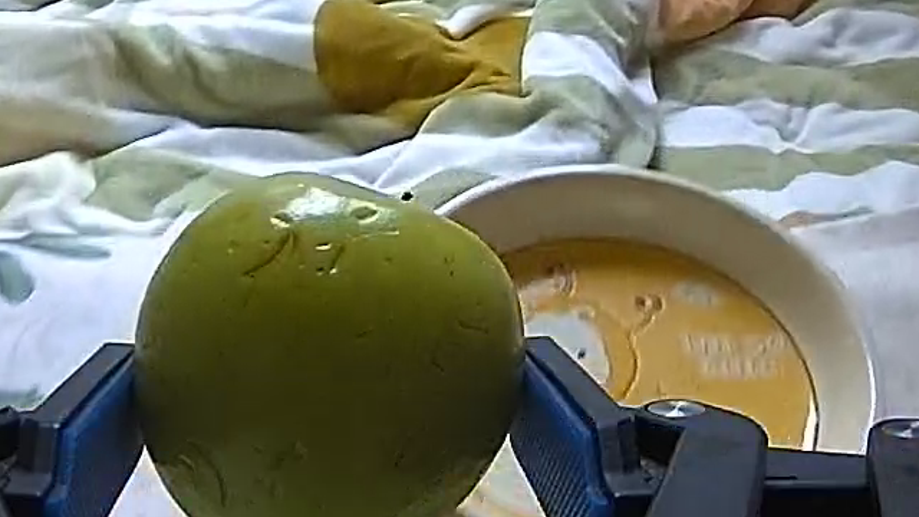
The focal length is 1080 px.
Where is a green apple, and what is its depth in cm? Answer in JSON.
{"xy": [326, 333], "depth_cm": 12.0}
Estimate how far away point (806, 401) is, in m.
0.374
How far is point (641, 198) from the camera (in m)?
0.439
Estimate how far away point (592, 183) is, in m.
0.440
